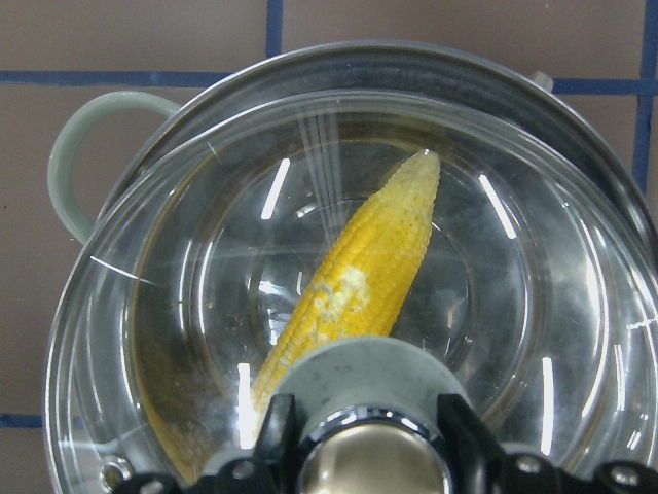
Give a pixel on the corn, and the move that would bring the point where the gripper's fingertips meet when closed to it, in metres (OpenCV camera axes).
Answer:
(380, 268), offset (0.011, -0.048, 0.067)

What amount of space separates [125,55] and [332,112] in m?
0.20

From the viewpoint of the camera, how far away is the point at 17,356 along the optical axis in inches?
13.18

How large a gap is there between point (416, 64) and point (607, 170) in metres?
0.09

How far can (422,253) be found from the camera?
23.3 centimetres

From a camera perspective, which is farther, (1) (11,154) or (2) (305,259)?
(1) (11,154)

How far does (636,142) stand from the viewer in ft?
1.01

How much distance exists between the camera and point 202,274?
0.25m

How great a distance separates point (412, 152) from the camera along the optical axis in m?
0.24

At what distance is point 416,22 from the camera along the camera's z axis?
1.000ft

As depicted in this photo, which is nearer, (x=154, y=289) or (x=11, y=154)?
(x=154, y=289)

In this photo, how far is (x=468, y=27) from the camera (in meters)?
0.30

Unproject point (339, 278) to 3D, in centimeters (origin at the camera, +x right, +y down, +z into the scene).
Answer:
(0.2, 1.7, 22.9)

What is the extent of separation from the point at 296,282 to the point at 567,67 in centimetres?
22.0

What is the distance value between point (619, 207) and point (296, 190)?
5.83 inches

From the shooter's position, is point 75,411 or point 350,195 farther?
point 350,195

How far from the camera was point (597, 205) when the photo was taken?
19.0 cm

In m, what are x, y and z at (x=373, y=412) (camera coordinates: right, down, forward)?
(0.010, 0.045, 0.128)
